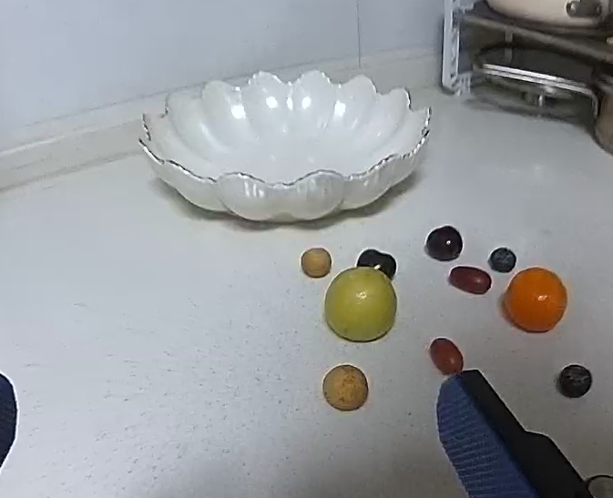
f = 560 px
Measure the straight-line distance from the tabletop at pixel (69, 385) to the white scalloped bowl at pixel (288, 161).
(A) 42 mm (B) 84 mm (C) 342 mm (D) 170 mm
C
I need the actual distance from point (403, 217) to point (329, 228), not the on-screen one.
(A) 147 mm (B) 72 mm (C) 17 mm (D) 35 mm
B
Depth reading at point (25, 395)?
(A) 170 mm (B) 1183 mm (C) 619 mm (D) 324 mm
D
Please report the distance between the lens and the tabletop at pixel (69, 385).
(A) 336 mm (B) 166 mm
A
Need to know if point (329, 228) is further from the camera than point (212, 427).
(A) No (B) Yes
B
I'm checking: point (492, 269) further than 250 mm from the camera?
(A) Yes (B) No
A
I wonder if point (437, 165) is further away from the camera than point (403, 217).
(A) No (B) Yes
B
